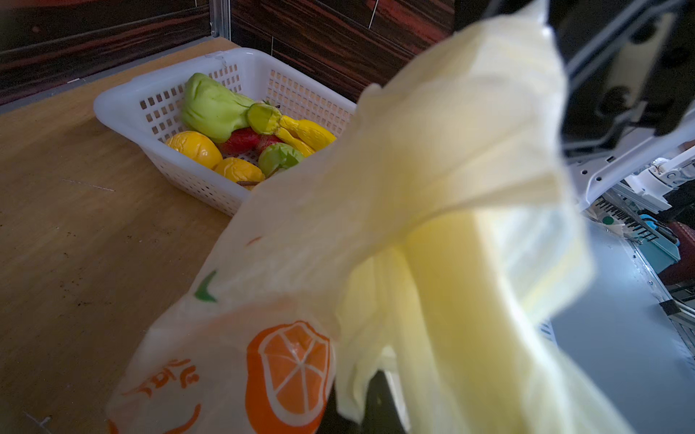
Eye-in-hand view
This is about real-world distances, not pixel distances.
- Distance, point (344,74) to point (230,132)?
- 42 centimeters.
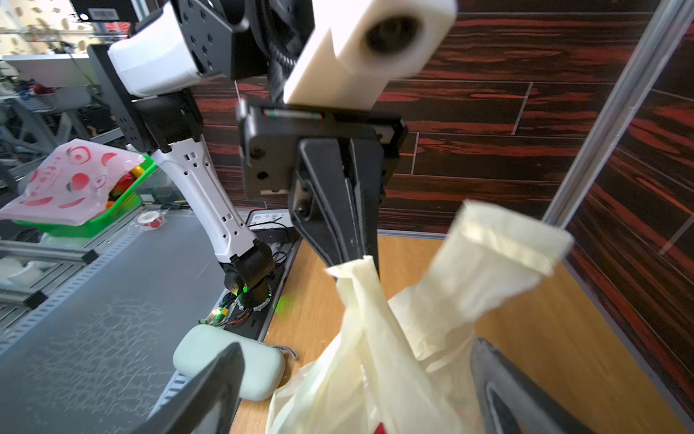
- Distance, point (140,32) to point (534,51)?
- 67 centimeters.
